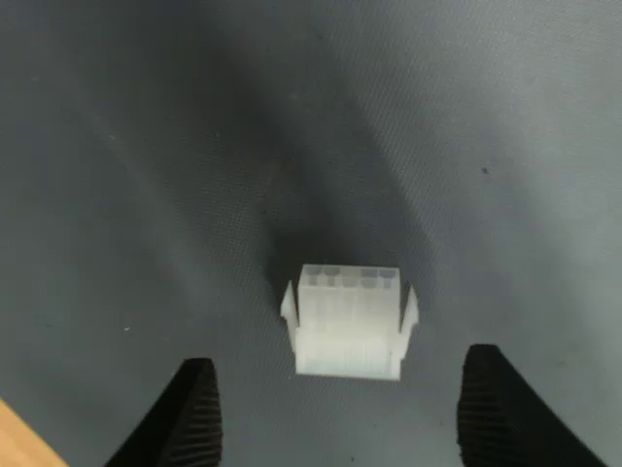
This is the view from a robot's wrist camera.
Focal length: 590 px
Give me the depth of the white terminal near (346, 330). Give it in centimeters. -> It's roughly 13 cm from the lens.
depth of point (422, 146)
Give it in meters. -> It's roughly 0.12 m from the lens.
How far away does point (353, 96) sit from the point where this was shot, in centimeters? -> It's about 12 cm away.
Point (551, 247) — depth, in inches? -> That's 5 in.
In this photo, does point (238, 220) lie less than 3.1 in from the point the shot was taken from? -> No.
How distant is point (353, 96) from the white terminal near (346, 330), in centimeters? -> Roughly 5 cm in a straight line.
